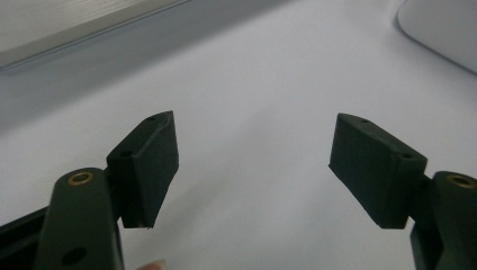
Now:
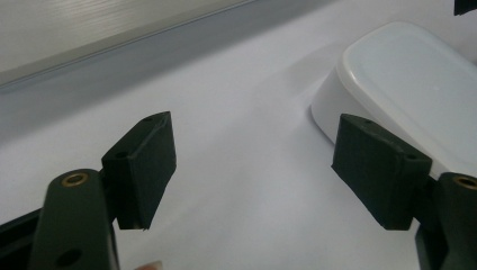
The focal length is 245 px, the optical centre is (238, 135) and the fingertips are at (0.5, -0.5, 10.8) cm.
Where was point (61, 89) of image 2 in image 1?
[68, 70]
